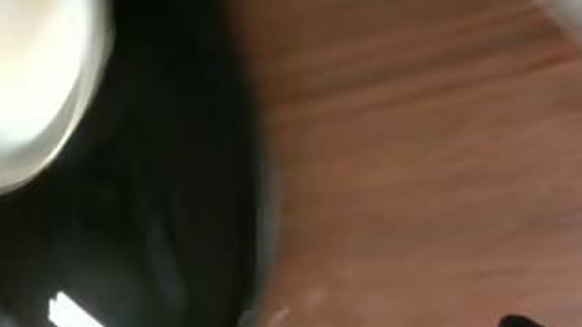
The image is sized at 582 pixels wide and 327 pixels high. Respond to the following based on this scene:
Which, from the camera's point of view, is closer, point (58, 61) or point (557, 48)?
point (557, 48)

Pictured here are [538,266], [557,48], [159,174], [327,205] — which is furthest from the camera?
[159,174]

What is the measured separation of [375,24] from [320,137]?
5.0 centimetres

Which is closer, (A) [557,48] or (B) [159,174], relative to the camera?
(A) [557,48]

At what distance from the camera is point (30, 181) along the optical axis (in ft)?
1.02

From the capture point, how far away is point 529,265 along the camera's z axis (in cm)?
23.8

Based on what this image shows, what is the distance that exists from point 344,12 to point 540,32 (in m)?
0.07

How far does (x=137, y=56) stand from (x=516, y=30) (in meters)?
0.15

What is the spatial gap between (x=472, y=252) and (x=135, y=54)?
0.16 meters

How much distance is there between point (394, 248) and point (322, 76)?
0.07 metres

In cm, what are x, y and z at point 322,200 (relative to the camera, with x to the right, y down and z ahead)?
(1.2, 1.5, 25.7)

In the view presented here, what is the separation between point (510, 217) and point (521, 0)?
0.255ft

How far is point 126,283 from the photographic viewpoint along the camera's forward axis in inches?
12.10

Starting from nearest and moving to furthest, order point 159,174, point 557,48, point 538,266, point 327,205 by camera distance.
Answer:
1. point 557,48
2. point 538,266
3. point 327,205
4. point 159,174

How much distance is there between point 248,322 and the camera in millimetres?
283

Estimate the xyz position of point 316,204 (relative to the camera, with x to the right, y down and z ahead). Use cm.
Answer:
(1.0, 1.7, 25.9)

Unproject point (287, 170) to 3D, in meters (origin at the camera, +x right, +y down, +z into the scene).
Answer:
(-0.002, 0.003, 0.259)

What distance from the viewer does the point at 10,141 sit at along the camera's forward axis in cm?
30.3

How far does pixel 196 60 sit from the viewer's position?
25.6 centimetres

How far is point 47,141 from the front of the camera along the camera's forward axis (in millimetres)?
290

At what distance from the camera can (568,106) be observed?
217mm

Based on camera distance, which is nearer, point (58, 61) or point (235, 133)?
point (235, 133)

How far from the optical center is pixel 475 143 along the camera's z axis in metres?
0.23
